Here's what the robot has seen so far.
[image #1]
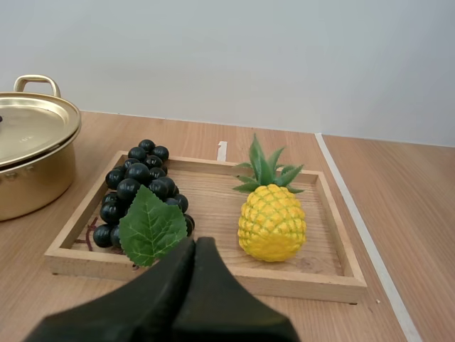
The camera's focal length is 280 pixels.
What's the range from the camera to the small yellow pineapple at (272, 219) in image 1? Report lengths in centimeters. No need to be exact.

22

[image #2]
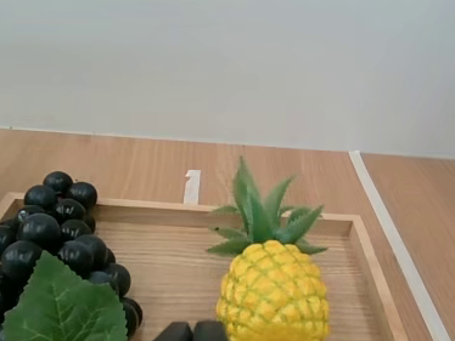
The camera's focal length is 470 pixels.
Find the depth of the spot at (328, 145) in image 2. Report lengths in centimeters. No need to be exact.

50

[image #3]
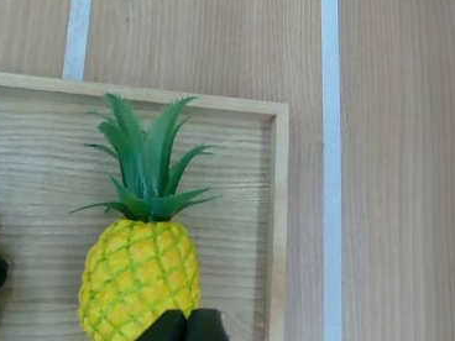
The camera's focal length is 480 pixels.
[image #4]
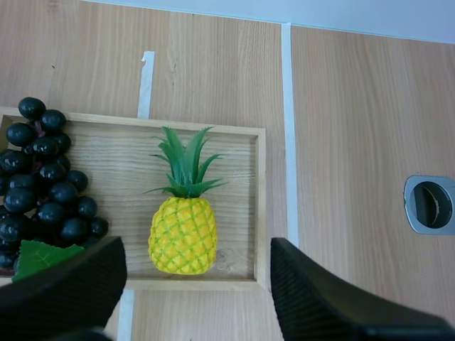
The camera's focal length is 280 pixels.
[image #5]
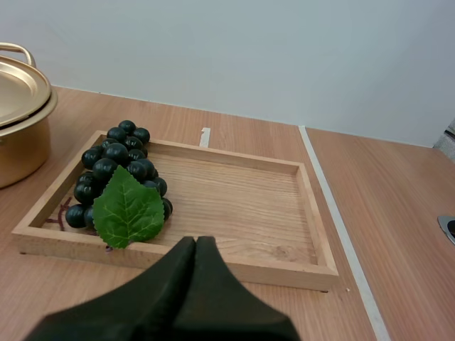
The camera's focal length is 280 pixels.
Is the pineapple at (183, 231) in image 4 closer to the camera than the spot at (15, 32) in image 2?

Yes

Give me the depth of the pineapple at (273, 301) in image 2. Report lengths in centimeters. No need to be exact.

22

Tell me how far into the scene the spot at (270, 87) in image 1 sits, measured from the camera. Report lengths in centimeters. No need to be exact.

45

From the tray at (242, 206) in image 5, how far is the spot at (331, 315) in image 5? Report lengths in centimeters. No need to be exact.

13

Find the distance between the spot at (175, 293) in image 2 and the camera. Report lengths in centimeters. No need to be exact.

29

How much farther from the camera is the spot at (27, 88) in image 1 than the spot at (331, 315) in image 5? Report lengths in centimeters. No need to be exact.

23

